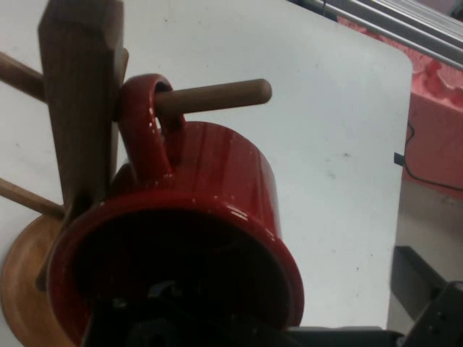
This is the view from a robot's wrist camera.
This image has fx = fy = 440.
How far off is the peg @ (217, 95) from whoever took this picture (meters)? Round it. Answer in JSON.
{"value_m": 0.16}

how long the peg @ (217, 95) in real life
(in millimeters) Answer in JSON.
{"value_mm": 44}

